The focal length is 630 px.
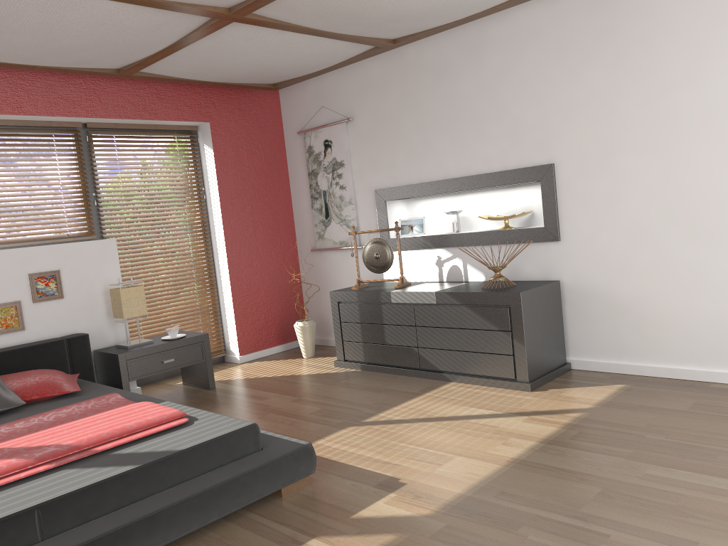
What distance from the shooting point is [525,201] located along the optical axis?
4577 millimetres

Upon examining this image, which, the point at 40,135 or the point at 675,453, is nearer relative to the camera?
the point at 675,453

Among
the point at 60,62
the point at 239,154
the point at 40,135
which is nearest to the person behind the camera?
the point at 60,62

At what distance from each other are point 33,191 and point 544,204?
3628 millimetres

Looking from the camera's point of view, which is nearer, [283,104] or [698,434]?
[698,434]

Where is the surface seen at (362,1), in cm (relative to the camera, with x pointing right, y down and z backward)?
(-1, -149, -347)

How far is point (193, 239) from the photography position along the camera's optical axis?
5.45m

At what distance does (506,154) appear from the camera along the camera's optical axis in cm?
435

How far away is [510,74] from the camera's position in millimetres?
4248

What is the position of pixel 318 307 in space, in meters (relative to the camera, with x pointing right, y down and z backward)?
(-0.43, 0.33, -5.95)

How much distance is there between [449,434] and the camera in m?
3.24

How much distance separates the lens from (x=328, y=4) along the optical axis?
350 centimetres

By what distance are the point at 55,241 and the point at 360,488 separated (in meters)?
3.17

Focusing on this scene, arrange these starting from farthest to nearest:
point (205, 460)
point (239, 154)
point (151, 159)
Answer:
point (239, 154)
point (151, 159)
point (205, 460)

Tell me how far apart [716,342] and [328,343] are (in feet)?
10.8

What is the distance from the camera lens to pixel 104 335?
4.60 m

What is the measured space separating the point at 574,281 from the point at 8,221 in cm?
390

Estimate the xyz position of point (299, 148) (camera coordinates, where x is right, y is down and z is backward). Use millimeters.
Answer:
(-595, -1153, -5826)

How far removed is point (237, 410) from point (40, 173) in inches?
89.5

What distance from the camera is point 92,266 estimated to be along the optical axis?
4548 millimetres

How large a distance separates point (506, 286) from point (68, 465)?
273cm

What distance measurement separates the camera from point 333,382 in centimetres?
456

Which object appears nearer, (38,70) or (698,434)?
(698,434)
